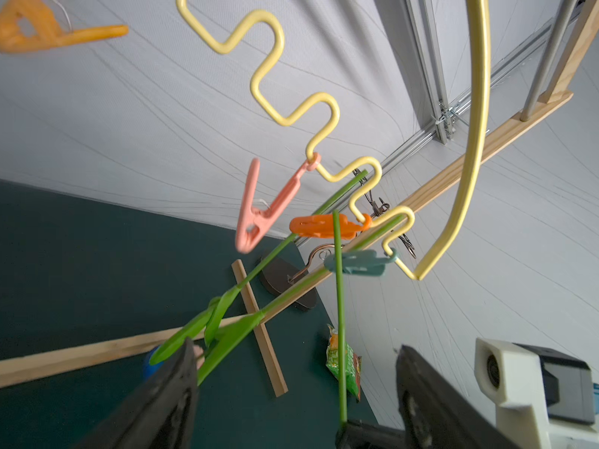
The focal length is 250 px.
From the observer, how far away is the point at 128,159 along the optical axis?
0.41m

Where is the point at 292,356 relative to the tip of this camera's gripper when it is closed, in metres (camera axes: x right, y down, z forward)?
(-0.016, 0.224, 0.465)

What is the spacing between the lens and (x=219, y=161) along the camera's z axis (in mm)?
498

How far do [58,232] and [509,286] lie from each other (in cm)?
88.6

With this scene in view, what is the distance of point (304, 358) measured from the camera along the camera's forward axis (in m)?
0.59

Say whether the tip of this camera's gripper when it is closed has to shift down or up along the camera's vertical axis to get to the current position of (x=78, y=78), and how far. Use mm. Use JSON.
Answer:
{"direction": "up", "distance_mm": 214}

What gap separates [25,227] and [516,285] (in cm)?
92.2

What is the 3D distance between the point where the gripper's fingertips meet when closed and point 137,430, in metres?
0.05

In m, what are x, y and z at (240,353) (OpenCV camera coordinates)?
(-0.110, 0.223, 0.471)

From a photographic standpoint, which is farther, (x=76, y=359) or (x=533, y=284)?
(x=533, y=284)

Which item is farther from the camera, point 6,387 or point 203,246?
point 203,246

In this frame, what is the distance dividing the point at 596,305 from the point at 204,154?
2.741 feet

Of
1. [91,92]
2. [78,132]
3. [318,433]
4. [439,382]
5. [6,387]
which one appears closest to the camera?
[439,382]

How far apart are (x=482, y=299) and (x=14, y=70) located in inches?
35.69

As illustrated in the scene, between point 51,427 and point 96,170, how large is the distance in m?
0.32

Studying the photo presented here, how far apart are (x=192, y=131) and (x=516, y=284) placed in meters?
0.77

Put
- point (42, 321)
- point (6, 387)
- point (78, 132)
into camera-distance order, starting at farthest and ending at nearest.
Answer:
point (78, 132)
point (42, 321)
point (6, 387)

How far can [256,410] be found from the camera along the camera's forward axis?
43.1 cm

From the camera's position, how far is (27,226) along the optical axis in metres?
0.33

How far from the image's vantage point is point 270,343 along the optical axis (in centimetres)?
51.3

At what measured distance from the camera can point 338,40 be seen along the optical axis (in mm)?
408

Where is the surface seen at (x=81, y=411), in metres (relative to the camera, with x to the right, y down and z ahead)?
(-0.238, 0.191, 0.277)

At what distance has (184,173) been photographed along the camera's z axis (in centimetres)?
48.1

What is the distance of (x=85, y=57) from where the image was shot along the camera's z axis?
286 millimetres

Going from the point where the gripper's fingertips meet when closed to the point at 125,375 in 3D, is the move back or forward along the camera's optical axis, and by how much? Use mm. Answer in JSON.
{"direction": "forward", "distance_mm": 226}

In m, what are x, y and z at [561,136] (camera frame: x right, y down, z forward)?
(0.620, -0.197, 0.593)

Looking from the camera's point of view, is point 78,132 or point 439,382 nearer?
point 439,382
